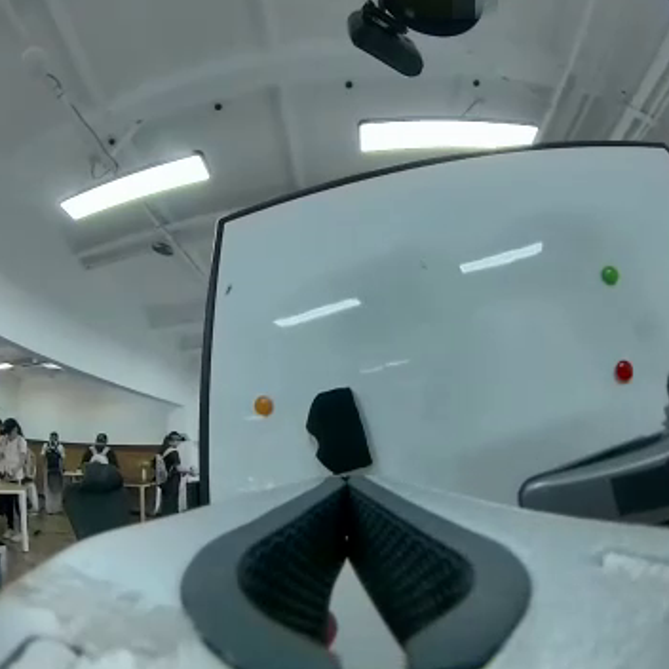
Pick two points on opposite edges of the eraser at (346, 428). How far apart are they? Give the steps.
True size ≈ 6.7 cm
Endpoints: (315, 438), (364, 424)
Size in the image = √((364 − 315)² + (438 − 424)²) = 51 px
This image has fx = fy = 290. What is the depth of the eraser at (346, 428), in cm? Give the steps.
Depth = focal length × true size / size in the image = 290 × 6.7 / 51 = 38.1 cm
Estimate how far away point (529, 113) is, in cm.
196.0
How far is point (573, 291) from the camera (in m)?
0.36
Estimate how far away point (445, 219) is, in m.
0.47
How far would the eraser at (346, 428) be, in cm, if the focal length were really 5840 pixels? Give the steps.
Depth = focal length × true size / size in the image = 5840 × 6.7 / 51 = 767.2 cm
